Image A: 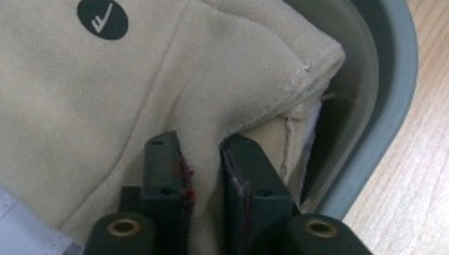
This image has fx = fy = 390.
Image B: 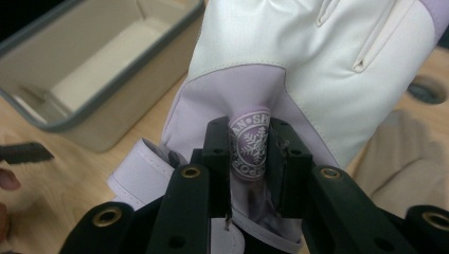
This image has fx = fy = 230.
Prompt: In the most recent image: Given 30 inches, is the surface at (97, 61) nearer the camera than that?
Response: Yes

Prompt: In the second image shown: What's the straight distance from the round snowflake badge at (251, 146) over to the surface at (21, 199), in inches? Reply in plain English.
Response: The 3D distance between the round snowflake badge at (251, 146) and the surface at (21, 199) comes to 13.2 inches.

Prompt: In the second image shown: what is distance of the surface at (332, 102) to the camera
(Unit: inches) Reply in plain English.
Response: Looking through the camera, the surface at (332, 102) is about 4.2 inches away.

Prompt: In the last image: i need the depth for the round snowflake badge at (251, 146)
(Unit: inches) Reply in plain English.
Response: The round snowflake badge at (251, 146) lies at roughly 3.6 inches from the camera.

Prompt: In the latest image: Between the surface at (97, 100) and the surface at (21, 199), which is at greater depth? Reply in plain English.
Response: Between the surface at (97, 100) and the surface at (21, 199), the one lying at greater depth is the surface at (21, 199).

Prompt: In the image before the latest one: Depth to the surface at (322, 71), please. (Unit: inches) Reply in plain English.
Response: The surface at (322, 71) has a depth from the camera of 4.0 inches.

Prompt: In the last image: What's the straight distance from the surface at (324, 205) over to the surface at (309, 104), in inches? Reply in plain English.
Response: The vector from the surface at (324, 205) to the surface at (309, 104) has a length of 2.3 inches.

